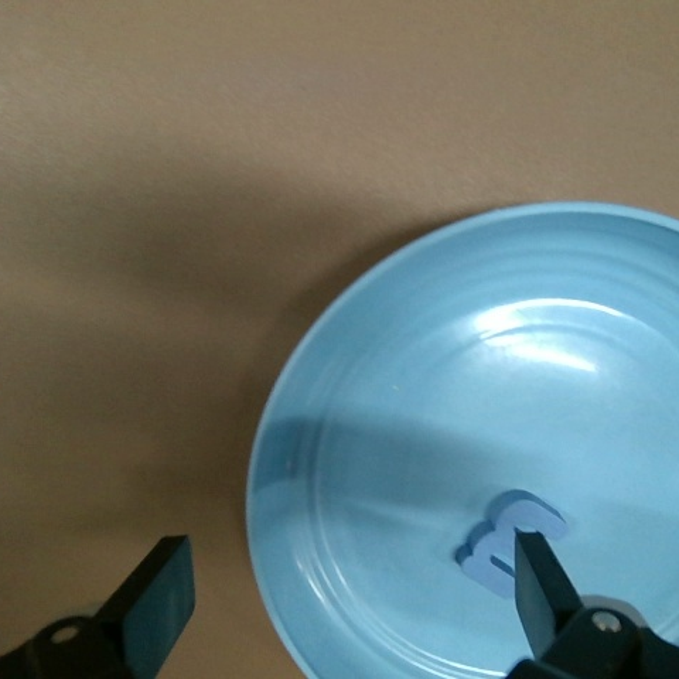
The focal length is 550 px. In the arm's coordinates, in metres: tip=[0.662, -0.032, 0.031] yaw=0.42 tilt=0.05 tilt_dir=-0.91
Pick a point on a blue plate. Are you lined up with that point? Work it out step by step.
Blue plate: at (596, 360)
Going straight down, the gripper lands at: (358, 501)
Gap right in the image: about 0.082 m
Gap up in the image: about 0.048 m
Image right, in the arm's axes = (cos(yaw), sin(yaw)) = (cos(0.42), sin(0.42)) = (0.913, 0.408)
Image up, in the arm's axes = (-sin(yaw), cos(yaw)) = (-0.408, 0.913)
Move = gap right * image right + gap up * image up = 0.082 * (0.913, 0.408) + 0.048 * (-0.408, 0.913) = (0.055, 0.077) m
Goal = tip + move = (0.662, -0.032) + (0.055, 0.077) = (0.717, 0.045) m
Length of the move = sqrt(0.055^2 + 0.077^2) = 0.095 m
Lined up (within 0.02 m)? 0.095 >= 0.02, so no
